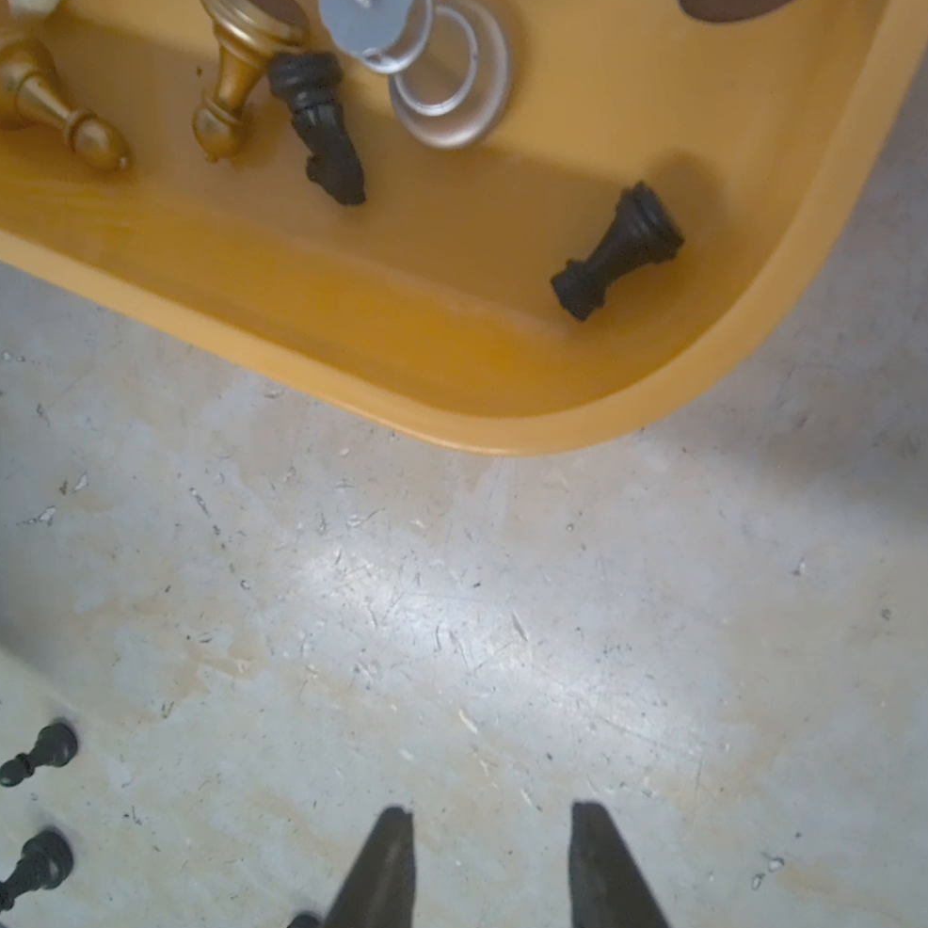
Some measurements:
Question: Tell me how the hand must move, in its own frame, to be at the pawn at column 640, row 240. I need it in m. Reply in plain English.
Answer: Approximately 0.029 metres to the right, 0.065 metres up and 0.072 metres forward.

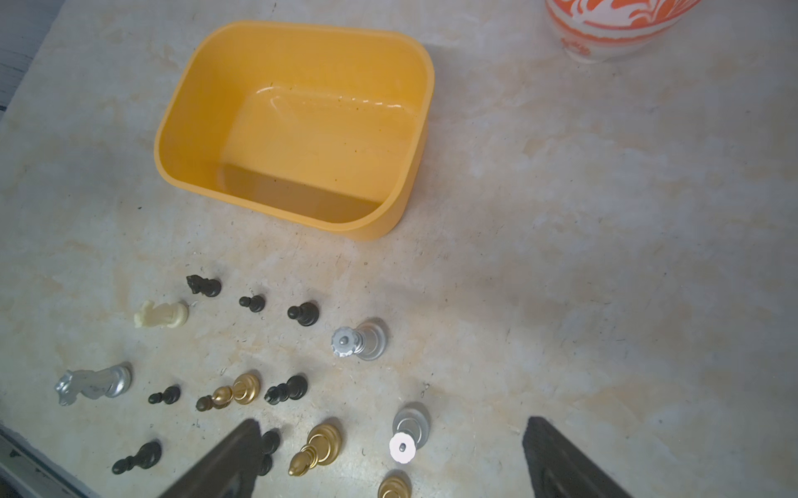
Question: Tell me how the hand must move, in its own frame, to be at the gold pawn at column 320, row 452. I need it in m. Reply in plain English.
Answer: Approximately 0.059 metres to the left, 0.136 metres down and 0.071 metres forward.

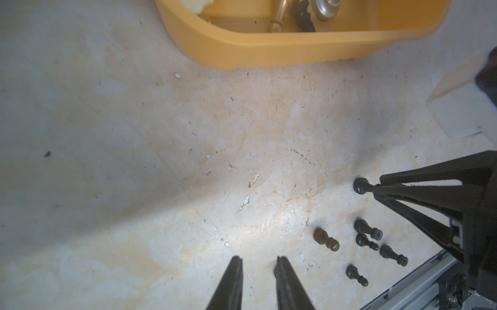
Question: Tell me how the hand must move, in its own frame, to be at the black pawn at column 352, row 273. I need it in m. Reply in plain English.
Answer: Approximately 0.124 metres to the right, 0.126 metres down and 0.071 metres forward.

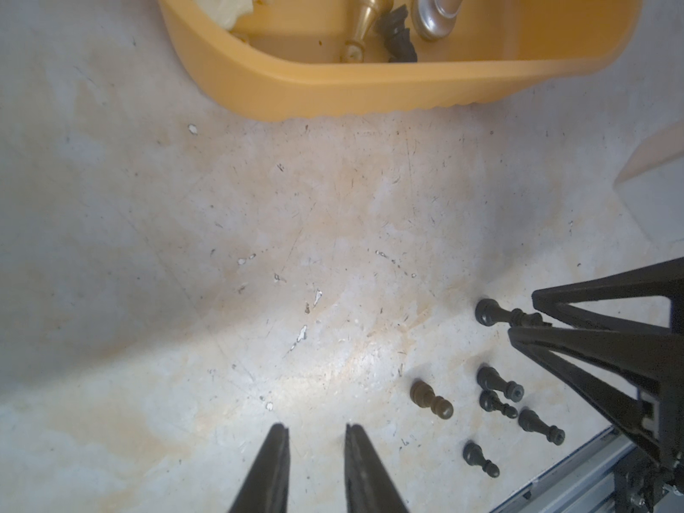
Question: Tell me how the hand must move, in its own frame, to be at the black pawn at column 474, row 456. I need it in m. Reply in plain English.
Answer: Approximately 0.127 metres to the right, 0.128 metres down and 0.070 metres forward.

